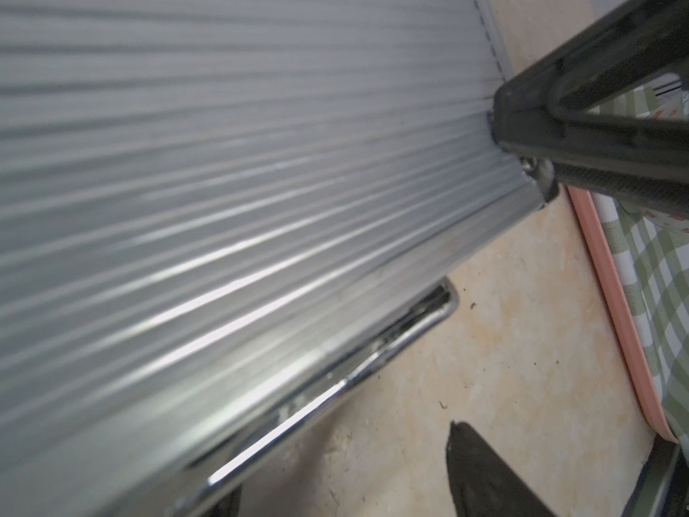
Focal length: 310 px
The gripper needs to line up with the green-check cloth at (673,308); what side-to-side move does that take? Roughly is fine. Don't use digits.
Thirty-four centimetres to the right
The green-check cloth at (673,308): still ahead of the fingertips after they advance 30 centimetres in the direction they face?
No
